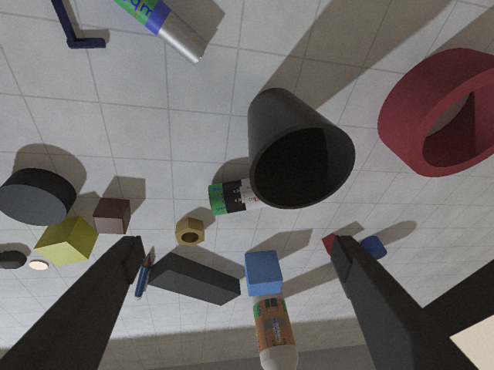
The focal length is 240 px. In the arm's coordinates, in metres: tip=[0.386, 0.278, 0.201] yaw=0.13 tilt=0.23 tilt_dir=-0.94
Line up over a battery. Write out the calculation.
Battery: at (233, 197)
Where the gripper would land: (223, 122)
Gap right in the image: about 0.005 m
Gap up in the image: about -0.066 m
Image right, in the arm's axes = (cos(yaw), sin(yaw)) = (cos(0.13), sin(0.13)) = (0.992, 0.130)
Image up, in the arm's axes = (-sin(yaw), cos(yaw)) = (-0.130, 0.992)
Move = gap right * image right + gap up * image up = 0.005 * (0.992, 0.130) + (-0.066) * (-0.130, 0.992) = (0.014, -0.065) m
New position = tip + move = (0.386, 0.278) + (0.014, -0.065) = (0.400, 0.213) m
Distance to move = sqrt(0.014^2 + (-0.065)^2) = 0.066 m
Lined up before moving (within 0.02 m)? 0.066 >= 0.02, so no
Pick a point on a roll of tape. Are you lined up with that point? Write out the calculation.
Roll of tape: at (430, 101)
Where the gripper would land: (223, 122)
Gap right in the image: about 0.153 m
Gap up in the image: about 0.031 m
Image right, in the arm's axes = (cos(yaw), sin(yaw)) = (cos(0.13), sin(0.13)) = (0.992, 0.130)
Image up, in the arm's axes = (-sin(yaw), cos(yaw)) = (-0.130, 0.992)
Move = gap right * image right + gap up * image up = 0.153 * (0.992, 0.130) + 0.031 * (-0.130, 0.992) = (0.148, 0.051) m
New position = tip + move = (0.386, 0.278) + (0.148, 0.051) = (0.534, 0.329) m
Distance to move = sqrt(0.148^2 + 0.051^2) = 0.157 m
Lined up (within 0.02 m)? 0.157 >= 0.02, so no
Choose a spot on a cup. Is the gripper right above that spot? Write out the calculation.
Cup: at (296, 155)
Where the gripper would land: (223, 122)
Gap right in the image: about 0.059 m
Gap up in the image: about -0.015 m
Image right, in the arm's axes = (cos(yaw), sin(yaw)) = (cos(0.13), sin(0.13)) = (0.992, 0.130)
Image up, in the arm's axes = (-sin(yaw), cos(yaw)) = (-0.130, 0.992)
Move = gap right * image right + gap up * image up = 0.059 * (0.992, 0.130) + (-0.015) * (-0.130, 0.992) = (0.060, -0.007) m
New position = tip + move = (0.386, 0.278) + (0.060, -0.007) = (0.446, 0.271) m
Distance to move = sqrt(0.060^2 + (-0.007)^2) = 0.060 m
Lined up (within 0.02 m)? 0.060 >= 0.02, so no
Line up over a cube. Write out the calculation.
Cube: at (112, 216)
Where the gripper would land: (223, 122)
Gap right in the image: about -0.115 m
Gap up in the image: about -0.082 m
Image right, in the arm's axes = (cos(yaw), sin(yaw)) = (cos(0.13), sin(0.13)) = (0.992, 0.130)
Image up, in the arm's axes = (-sin(yaw), cos(yaw)) = (-0.130, 0.992)
Move = gap right * image right + gap up * image up = -0.115 * (0.992, 0.130) + (-0.082) * (-0.130, 0.992) = (-0.103, -0.096) m
New position = tip + move = (0.386, 0.278) + (-0.103, -0.096) = (0.283, 0.182) m
Distance to move = sqrt((-0.103)^2 + (-0.096)^2) = 0.141 m
Lined up before moving (within 0.02 m)? 0.141 >= 0.02, so no
